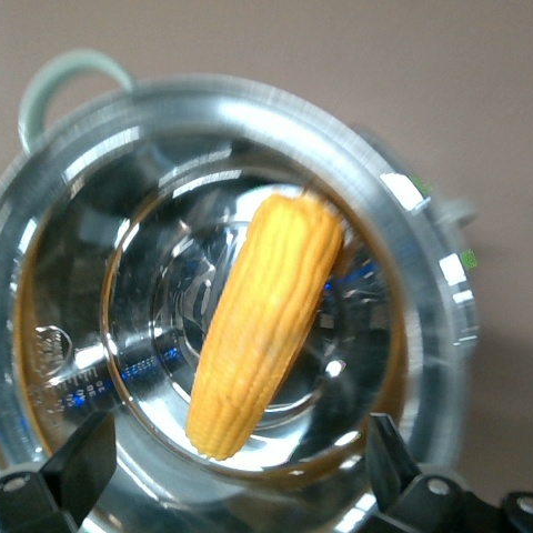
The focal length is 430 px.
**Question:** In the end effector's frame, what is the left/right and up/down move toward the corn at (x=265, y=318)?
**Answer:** 0.8 cm to the right, 3.2 cm up

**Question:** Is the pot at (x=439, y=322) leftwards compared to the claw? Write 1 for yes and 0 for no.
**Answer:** 0

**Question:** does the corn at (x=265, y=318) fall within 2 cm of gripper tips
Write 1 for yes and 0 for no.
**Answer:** 0

